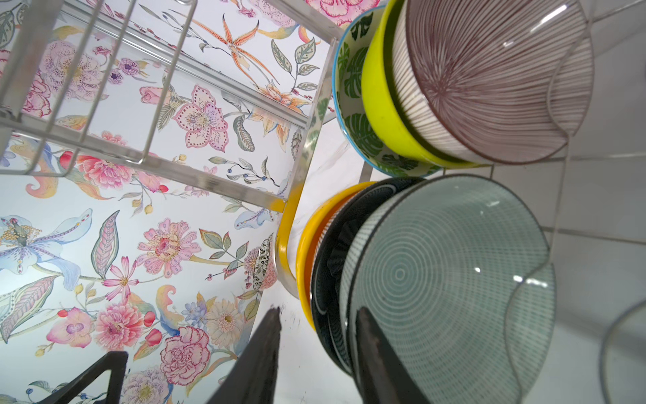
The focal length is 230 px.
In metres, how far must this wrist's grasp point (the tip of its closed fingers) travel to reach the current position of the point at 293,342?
0.398

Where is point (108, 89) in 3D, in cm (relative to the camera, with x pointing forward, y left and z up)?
(57.0, 52.0, 24.1)

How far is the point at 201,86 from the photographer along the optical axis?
0.651m

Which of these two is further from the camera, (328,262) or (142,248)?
(142,248)

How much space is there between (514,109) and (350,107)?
101mm

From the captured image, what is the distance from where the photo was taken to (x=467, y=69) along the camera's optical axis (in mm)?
156

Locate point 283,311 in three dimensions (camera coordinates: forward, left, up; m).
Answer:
(0.504, 0.070, -0.251)

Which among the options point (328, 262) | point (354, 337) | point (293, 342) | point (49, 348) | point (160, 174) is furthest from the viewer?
point (49, 348)

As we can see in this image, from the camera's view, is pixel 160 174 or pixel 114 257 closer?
pixel 160 174

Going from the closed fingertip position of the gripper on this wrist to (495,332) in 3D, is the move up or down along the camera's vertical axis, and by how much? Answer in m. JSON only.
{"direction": "down", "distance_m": 0.020}

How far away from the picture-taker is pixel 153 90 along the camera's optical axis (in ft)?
1.991

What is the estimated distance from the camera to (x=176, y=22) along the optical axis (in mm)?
491

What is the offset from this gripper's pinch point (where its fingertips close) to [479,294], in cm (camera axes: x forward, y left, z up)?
(3.0, -9.3, -0.3)

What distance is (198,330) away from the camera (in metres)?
0.671

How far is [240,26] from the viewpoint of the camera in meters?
0.448

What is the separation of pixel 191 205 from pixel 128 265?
0.683 ft

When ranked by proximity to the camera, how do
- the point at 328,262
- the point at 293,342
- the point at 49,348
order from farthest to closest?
the point at 49,348
the point at 293,342
the point at 328,262

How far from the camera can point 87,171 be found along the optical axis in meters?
0.561

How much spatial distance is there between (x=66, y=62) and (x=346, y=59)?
2.457ft

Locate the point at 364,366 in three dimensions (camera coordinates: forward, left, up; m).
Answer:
(0.073, -0.016, -0.053)

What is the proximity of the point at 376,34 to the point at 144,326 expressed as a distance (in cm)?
82.1

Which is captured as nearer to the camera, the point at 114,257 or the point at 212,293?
the point at 114,257

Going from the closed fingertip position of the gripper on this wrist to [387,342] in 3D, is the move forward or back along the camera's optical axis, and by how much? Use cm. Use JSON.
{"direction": "back", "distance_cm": 2.3}

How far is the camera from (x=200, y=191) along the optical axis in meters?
0.662

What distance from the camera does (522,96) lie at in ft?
0.462

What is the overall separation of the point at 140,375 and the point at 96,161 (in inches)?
21.70

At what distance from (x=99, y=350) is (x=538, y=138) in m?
0.916
